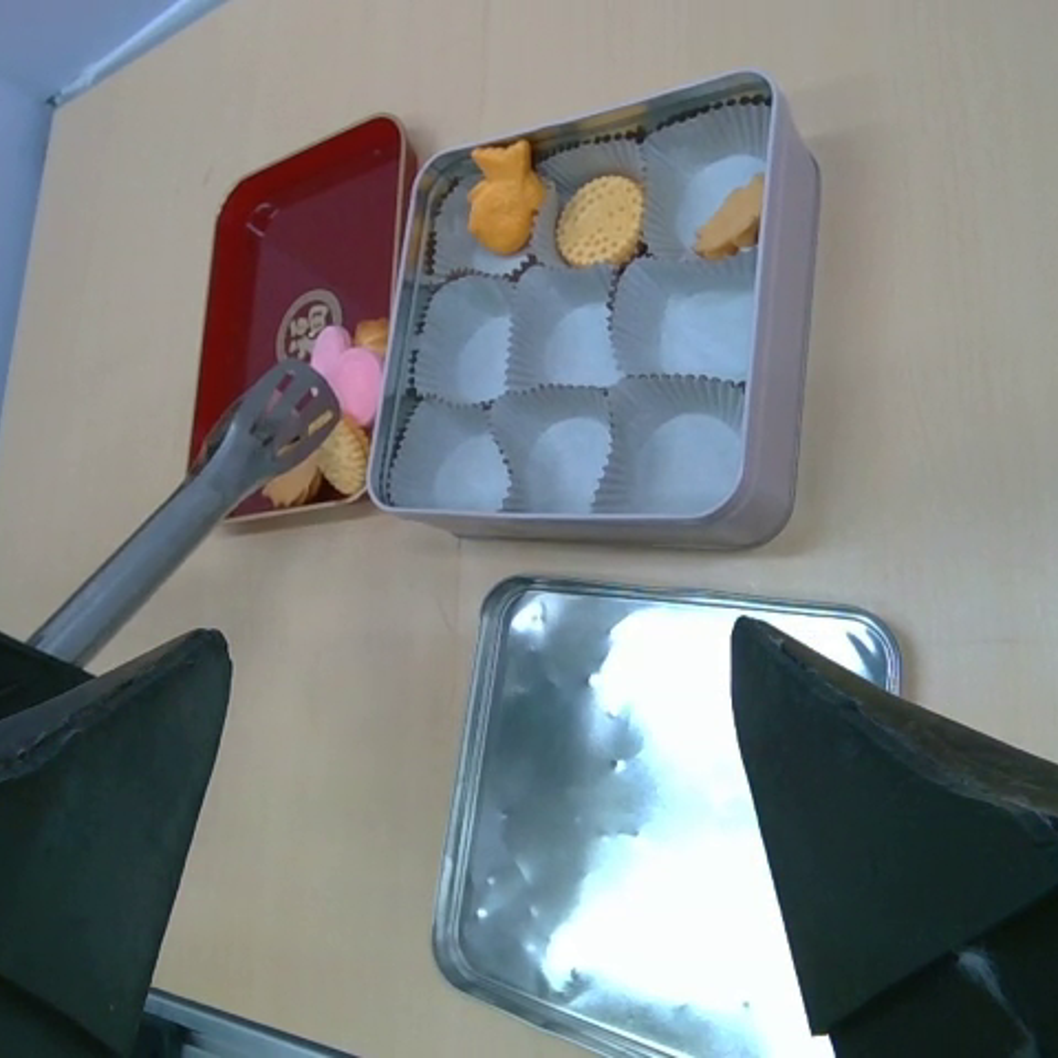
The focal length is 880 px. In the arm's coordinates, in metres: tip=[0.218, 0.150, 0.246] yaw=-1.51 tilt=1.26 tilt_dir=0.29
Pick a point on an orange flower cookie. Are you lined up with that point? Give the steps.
Orange flower cookie: pixel (505, 199)
Going straight down, the gripper lands at: (842, 735)
Error right in the picture: about -0.112 m
Error up in the picture: about 0.255 m
Picture right, in the arm's axes = (cos(yaw), sin(yaw)) = (cos(-1.51), sin(-1.51)) = (0.061, -0.998)
Picture up, in the arm's axes = (-sin(yaw), cos(yaw)) = (0.998, 0.061)
Move = error right * picture right + error up * picture up = -0.112 * (0.061, -0.998) + 0.255 * (0.998, 0.061) = (0.248, 0.127) m
Goal = tip + move = (0.218, 0.150) + (0.248, 0.127) = (0.466, 0.277) m
Length of the move = sqrt(0.248^2 + 0.127^2) = 0.279 m
Lined up (within 0.02 m)? 0.279 >= 0.02, so no
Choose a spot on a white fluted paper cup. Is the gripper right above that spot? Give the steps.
White fluted paper cup: pixel (686, 314)
Going straight down, the gripper lands at: (842, 735)
Error right in the picture: about -0.039 m
Error up in the picture: about 0.182 m
Picture right, in the arm's axes = (cos(yaw), sin(yaw)) = (cos(-1.51), sin(-1.51)) = (0.061, -0.998)
Picture up, in the arm's axes = (-sin(yaw), cos(yaw)) = (0.998, 0.061)
Move = error right * picture right + error up * picture up = -0.039 * (0.061, -0.998) + 0.182 * (0.998, 0.061) = (0.179, 0.050) m
Goal = tip + move = (0.218, 0.150) + (0.179, 0.050) = (0.397, 0.200) m
Length of the move = sqrt(0.179^2 + 0.050^2) = 0.186 m
Lined up (within 0.02 m)? 0.186 >= 0.02, so no
